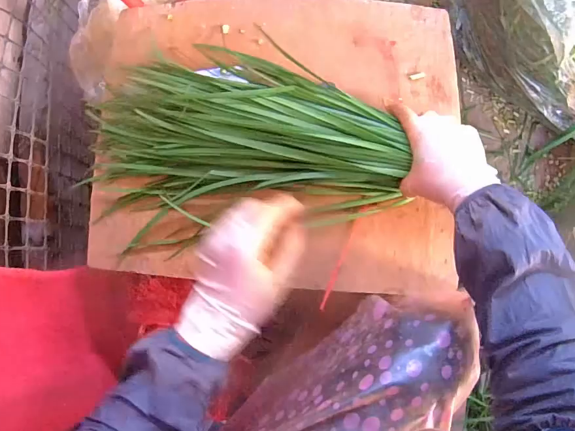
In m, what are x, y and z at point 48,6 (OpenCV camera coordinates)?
(-0.367, -0.339, 0.491)

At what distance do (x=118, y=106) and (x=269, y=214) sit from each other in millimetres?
269

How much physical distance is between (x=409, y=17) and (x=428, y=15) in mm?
27

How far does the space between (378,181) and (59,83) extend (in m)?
0.508

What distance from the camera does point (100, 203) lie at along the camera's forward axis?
1.504ft

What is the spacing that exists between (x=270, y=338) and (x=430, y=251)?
0.387 m

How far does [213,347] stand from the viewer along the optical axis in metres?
0.305

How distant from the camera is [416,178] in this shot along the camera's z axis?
37.3 centimetres

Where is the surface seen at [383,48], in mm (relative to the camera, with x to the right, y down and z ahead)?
(123, -204, 456)

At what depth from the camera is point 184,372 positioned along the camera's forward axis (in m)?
0.289

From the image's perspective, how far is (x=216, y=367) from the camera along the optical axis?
30.5 centimetres

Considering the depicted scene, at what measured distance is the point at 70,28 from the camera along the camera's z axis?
1.779 ft

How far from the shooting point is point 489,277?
0.896 ft

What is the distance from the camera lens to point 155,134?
0.441 m

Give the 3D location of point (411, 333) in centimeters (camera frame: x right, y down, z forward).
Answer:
(11.2, 10.3, 33.4)

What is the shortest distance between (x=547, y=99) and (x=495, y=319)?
1.377 ft

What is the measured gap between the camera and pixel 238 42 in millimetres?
462

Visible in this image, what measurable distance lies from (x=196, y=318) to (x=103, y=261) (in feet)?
0.699
